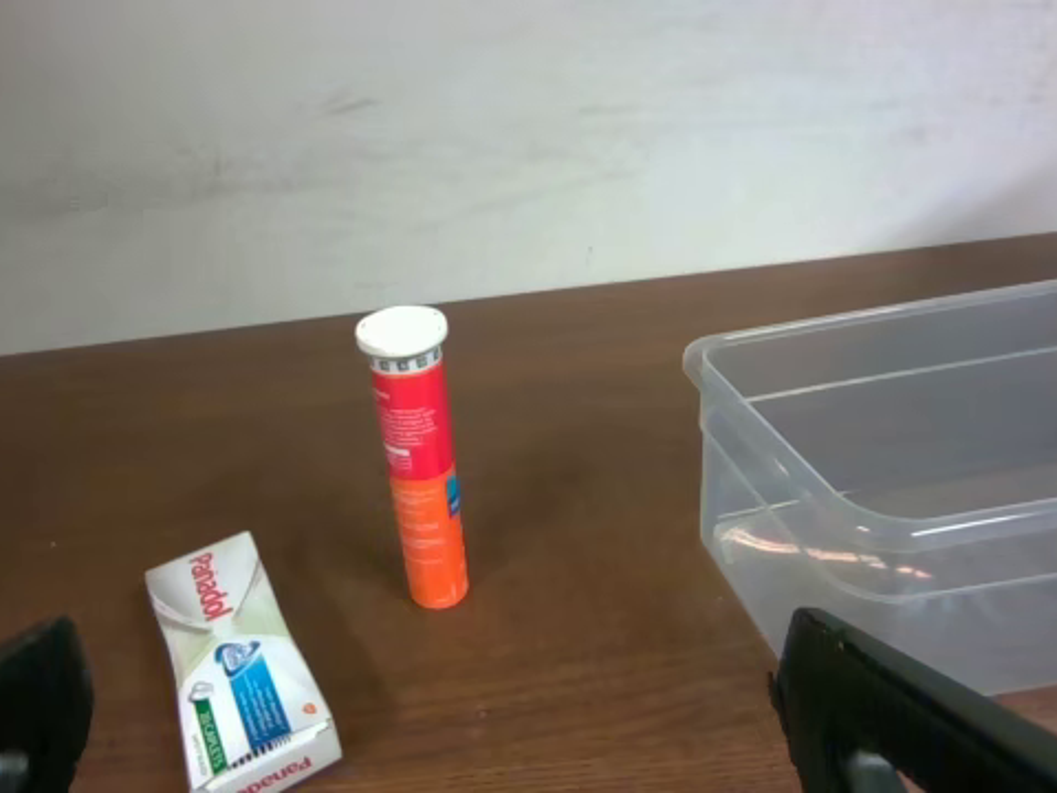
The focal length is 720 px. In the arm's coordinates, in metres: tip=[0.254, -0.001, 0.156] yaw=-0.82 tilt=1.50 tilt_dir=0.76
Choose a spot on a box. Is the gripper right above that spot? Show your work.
Box: at (254, 714)
Spot straight below the gripper: below the image
Offset right in the image ≈ -0.080 m
Offset up in the image ≈ 0.095 m
Image right, in the arm's axes = (cos(yaw), sin(yaw)) = (cos(-0.82), sin(-0.82)) = (0.682, -0.731)
Image up, in the arm's axes = (-sin(yaw), cos(yaw)) = (0.731, 0.682)
Move = offset right · image right + offset up · image up = -0.080 · (0.682, -0.731) + 0.095 · (0.731, 0.682) = (0.015, 0.123) m
New position = tip + move = (0.254, -0.001) + (0.015, 0.123) = (0.269, 0.122) m
Distance to move = √(0.015² + 0.123²) = 0.124 m
Lined up (within 0.02 m)? 0.124 ≥ 0.02, so no
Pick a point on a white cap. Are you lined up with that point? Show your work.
White cap: at (401, 331)
Spot straight below the gripper: below the image
Offset right in the image ≈ -0.018 m
Offset up in the image ≈ 0.178 m
Image right, in the arm's axes = (cos(yaw), sin(yaw)) = (cos(-0.82), sin(-0.82)) = (0.682, -0.731)
Image up, in the arm's axes = (-sin(yaw), cos(yaw)) = (0.731, 0.682)
Move = offset right · image right + offset up · image up = -0.018 · (0.682, -0.731) + 0.178 · (0.731, 0.682) = (0.118, 0.135) m
New position = tip + move = (0.254, -0.001) + (0.118, 0.135) = (0.372, 0.134) m
Distance to move = √(0.118² + 0.135²) = 0.179 m
Lined up (within 0.02 m)? 0.179 ≥ 0.02, so no
